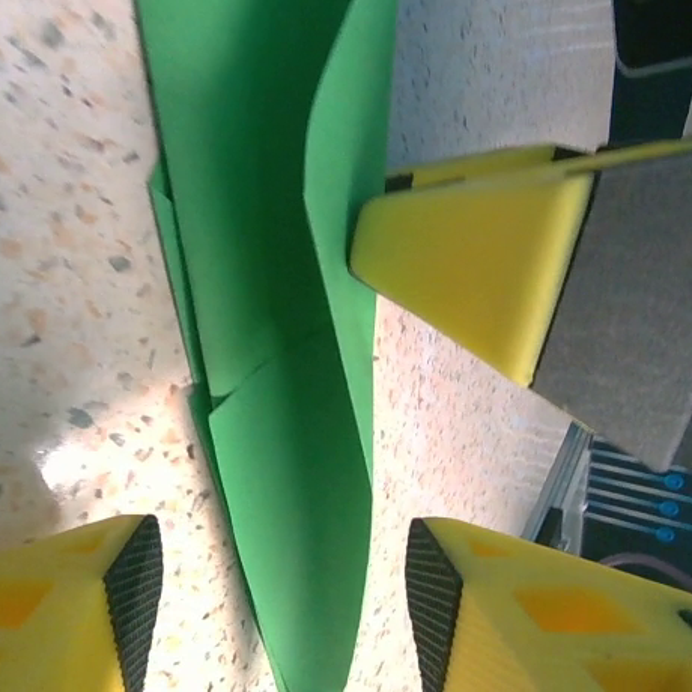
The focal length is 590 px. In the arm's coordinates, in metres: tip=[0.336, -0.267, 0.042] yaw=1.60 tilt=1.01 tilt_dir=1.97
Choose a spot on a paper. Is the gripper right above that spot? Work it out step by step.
Paper: at (273, 271)
Spot straight below the gripper: (147, 496)
Offset right in the image ≈ 0.033 m
Offset up in the image ≈ 0.041 m
Image right, in the arm's axes = (cos(yaw), sin(yaw)) = (cos(1.60), sin(1.60)) = (-0.029, 1.000)
Image up, in the arm's axes = (-sin(yaw), cos(yaw)) = (-1.000, -0.029)
Move = offset right × image right + offset up × image up = 0.033 × (-0.029, 1.000) + 0.041 × (-1.000, -0.029) = (-0.042, 0.032) m
Target = tip + move = (0.336, -0.267) + (-0.042, 0.032) = (0.294, -0.235) m
Length of the move = √((-0.042)² + 0.032²) = 0.053 m
Lined up (within 0.02 m)? 0.053 ≥ 0.02, so no
